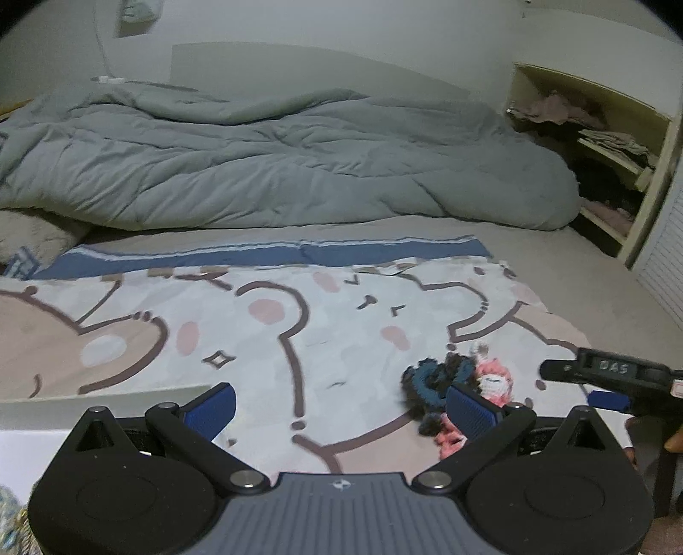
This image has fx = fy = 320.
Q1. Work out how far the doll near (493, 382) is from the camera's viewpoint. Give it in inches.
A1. Approx. 12.3 inches.

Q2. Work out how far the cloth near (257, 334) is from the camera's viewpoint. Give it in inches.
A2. Approx. 14.3 inches.

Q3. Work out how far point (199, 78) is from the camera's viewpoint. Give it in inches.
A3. Approx. 28.9 inches.

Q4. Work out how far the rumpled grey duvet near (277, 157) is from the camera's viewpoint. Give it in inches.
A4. Approx. 24.3 inches.

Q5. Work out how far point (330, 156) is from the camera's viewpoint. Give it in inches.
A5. Approx. 26.2 inches.

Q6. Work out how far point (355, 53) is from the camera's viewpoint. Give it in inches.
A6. Approx. 33.0 inches.

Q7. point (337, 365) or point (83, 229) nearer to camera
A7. Point (337, 365).

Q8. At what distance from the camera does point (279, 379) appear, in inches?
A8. Approx. 12.8 inches.

